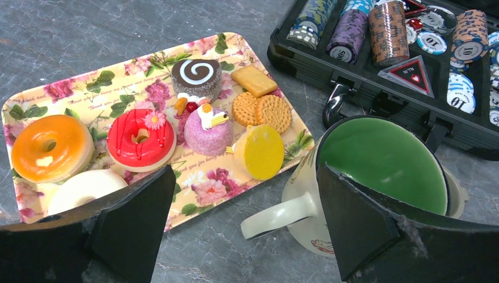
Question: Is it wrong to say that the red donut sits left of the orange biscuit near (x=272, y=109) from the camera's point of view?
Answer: no

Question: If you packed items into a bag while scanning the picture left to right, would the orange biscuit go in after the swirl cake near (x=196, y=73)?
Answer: yes

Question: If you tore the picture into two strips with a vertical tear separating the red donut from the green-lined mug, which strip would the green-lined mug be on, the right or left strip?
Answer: right

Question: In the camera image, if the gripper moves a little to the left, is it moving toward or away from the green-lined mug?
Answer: away from

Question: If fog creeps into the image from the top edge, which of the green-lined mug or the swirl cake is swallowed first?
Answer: the swirl cake

